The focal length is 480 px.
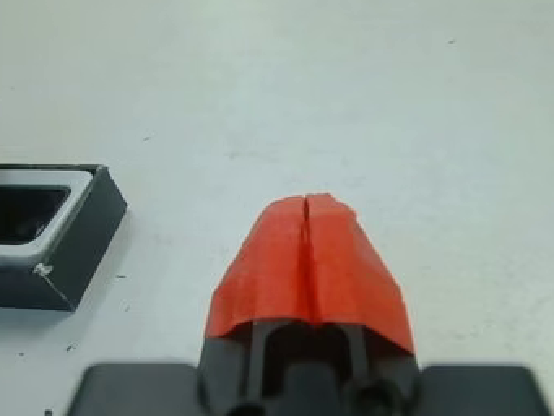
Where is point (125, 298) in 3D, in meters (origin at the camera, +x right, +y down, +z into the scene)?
(-0.047, 0.028, 0.152)

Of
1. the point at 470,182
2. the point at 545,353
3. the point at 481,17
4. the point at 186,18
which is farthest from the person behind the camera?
the point at 186,18

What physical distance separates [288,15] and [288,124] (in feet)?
0.34

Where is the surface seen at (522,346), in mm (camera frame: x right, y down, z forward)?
(63, 35, 118)

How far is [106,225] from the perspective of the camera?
0.554 feet

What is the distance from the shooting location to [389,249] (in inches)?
5.85

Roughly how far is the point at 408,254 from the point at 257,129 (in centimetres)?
9.0

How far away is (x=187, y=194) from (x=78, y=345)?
6.6 cm

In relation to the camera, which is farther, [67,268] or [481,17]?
[481,17]

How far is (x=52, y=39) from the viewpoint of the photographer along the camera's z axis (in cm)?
30.5

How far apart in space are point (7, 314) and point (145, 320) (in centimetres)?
4.8

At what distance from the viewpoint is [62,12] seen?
33.5 cm

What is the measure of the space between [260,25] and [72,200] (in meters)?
0.16

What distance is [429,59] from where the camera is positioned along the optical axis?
8.78 inches

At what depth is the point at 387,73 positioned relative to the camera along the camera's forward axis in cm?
21.9

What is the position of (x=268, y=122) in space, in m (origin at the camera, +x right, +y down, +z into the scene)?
(-0.003, -0.035, 0.208)

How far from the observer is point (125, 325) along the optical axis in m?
0.14

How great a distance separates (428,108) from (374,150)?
0.03m

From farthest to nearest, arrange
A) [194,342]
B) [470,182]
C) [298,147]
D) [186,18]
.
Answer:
[186,18] → [298,147] → [470,182] → [194,342]

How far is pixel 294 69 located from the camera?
0.774ft

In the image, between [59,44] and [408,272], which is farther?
[59,44]

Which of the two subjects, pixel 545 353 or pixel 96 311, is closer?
pixel 545 353

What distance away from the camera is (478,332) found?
0.405ft
